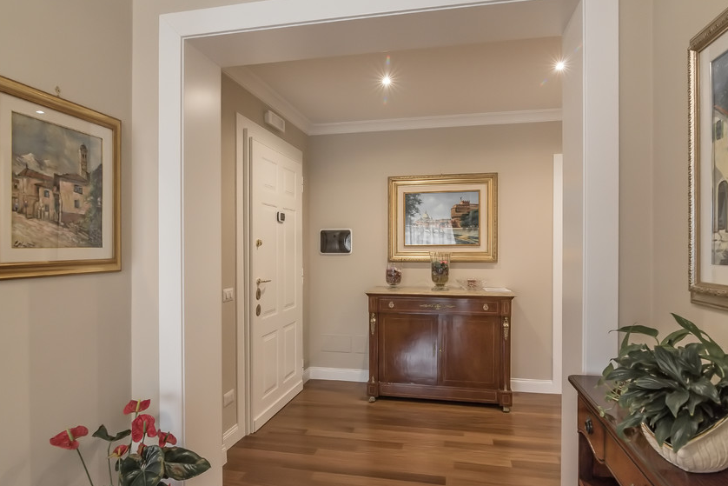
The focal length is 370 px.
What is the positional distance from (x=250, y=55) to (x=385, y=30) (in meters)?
0.75

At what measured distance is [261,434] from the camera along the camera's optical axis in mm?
2818

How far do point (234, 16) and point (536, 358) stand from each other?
11.6ft

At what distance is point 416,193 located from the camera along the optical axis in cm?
372

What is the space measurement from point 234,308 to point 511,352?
2.44 m

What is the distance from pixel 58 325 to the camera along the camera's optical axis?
154 centimetres

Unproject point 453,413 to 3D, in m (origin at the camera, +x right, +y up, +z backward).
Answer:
(0.75, -1.43, -3.07)

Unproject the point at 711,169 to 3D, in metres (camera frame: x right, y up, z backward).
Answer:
(1.01, 0.21, -1.01)

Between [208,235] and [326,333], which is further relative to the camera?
[326,333]

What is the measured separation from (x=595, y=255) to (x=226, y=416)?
2.47 meters

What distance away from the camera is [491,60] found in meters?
2.46

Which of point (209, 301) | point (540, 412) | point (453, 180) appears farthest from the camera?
point (453, 180)

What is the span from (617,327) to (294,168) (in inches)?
115

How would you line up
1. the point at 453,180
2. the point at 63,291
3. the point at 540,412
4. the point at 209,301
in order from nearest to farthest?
the point at 63,291, the point at 209,301, the point at 540,412, the point at 453,180

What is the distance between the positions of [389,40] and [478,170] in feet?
6.86

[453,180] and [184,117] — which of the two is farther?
[453,180]

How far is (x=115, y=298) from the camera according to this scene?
179 cm

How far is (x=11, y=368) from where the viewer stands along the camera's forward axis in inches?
54.5

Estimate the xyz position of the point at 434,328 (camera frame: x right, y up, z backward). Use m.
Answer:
(0.63, -0.75, -3.24)

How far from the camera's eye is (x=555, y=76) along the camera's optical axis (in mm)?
2673

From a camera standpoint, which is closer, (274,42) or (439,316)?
(274,42)

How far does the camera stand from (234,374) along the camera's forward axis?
8.77 ft

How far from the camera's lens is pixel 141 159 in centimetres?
186
